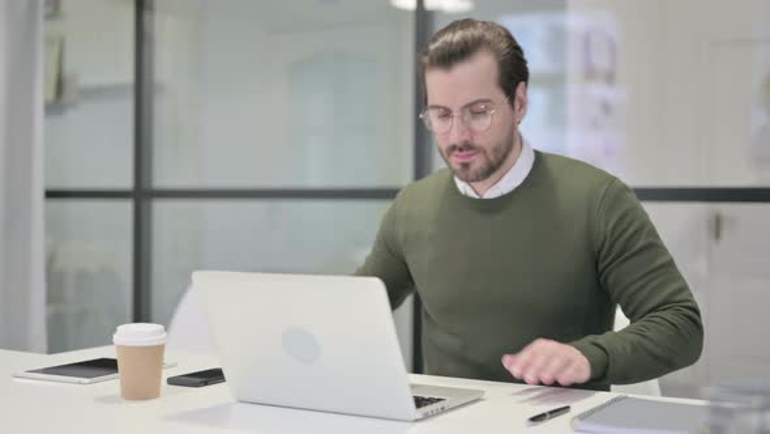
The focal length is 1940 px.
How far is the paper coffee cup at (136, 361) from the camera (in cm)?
285.8
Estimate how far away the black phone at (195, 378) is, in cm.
301.4
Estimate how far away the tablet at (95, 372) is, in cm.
305.8
